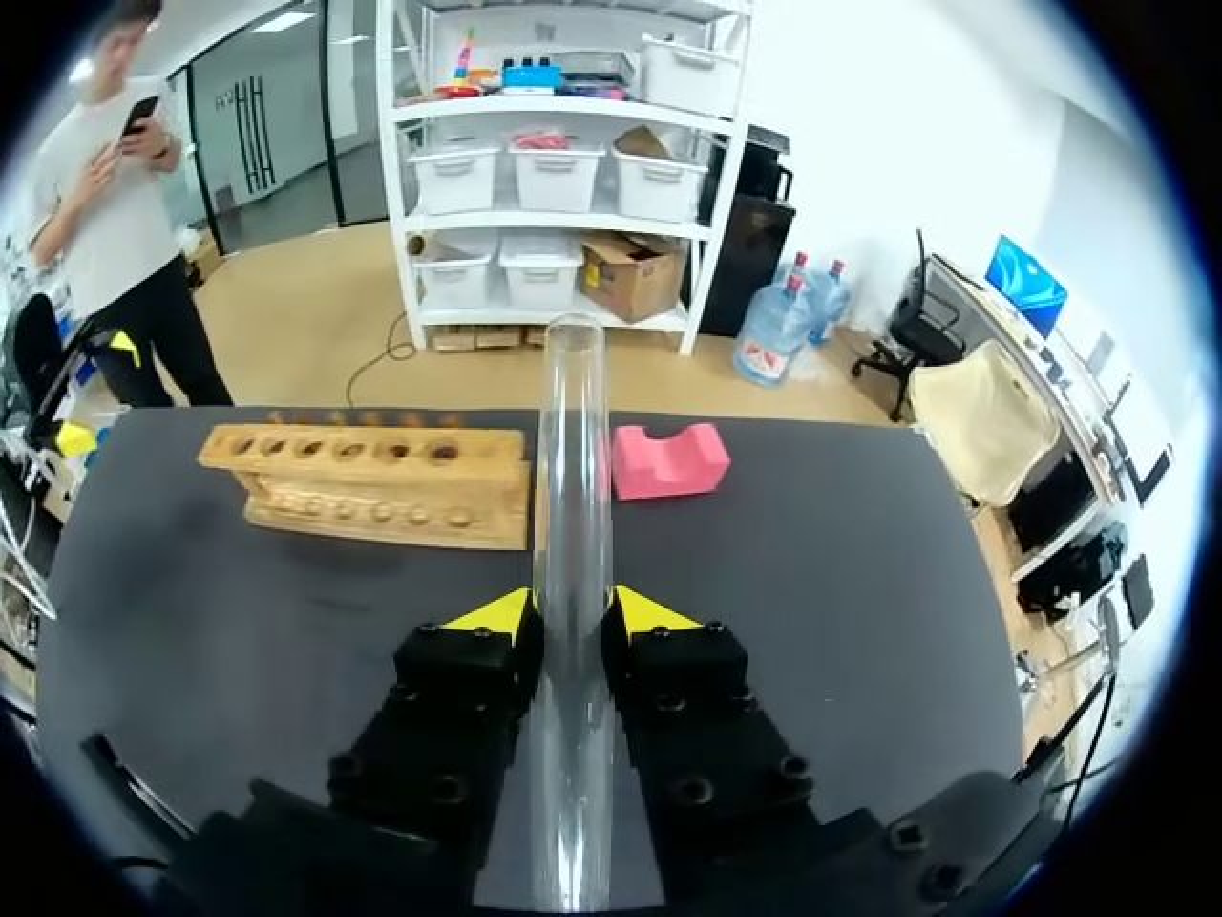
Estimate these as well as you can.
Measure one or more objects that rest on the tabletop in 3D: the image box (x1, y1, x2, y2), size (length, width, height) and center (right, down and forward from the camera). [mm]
1. pink foam block: [613, 422, 731, 501], [85, 39, 42], [41, 8, 307] mm

